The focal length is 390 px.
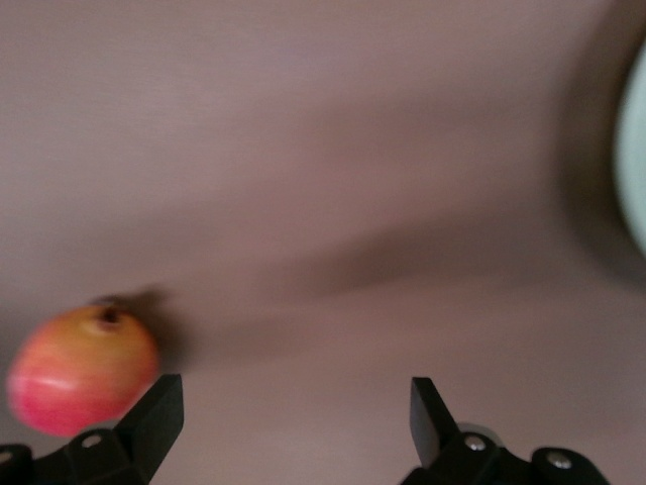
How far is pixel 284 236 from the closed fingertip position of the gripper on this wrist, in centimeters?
10.6

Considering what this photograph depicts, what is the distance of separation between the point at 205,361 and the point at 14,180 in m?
0.170

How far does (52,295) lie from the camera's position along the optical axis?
27.1cm

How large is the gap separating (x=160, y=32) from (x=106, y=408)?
21.4 cm

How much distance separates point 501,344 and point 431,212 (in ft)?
0.355

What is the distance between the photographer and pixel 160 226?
0.248 m

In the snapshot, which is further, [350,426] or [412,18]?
[350,426]

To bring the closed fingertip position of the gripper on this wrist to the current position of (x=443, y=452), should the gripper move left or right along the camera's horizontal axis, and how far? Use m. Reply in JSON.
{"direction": "right", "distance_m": 0.042}

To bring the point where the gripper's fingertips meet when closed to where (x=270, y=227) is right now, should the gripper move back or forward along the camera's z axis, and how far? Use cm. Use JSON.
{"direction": "forward", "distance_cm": 8.1}

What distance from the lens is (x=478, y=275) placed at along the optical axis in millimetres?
249

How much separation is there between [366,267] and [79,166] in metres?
0.188

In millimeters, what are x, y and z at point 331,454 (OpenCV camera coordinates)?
(5, 168, 310)

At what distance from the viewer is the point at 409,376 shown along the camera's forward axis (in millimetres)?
280

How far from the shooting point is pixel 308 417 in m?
0.298

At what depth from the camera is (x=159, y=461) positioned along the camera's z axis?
130 millimetres

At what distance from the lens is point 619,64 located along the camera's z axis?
7.91 inches

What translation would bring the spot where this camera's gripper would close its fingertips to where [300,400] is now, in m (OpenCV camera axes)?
(-0.008, 0.058, 0.128)

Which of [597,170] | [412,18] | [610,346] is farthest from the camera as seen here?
[610,346]

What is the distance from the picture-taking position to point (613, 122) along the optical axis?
0.693 feet

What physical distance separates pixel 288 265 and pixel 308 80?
112 millimetres

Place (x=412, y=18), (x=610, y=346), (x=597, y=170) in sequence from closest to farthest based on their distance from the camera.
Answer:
(x=412, y=18) → (x=597, y=170) → (x=610, y=346)

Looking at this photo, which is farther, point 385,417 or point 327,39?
point 385,417

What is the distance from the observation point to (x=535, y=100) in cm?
21.0

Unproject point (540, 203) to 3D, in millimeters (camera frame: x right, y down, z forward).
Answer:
(127, -24, 230)

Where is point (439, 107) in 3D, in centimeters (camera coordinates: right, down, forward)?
(6.3, -7.5, 21.5)

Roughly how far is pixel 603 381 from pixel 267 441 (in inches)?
9.88

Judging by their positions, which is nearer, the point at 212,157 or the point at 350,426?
the point at 212,157
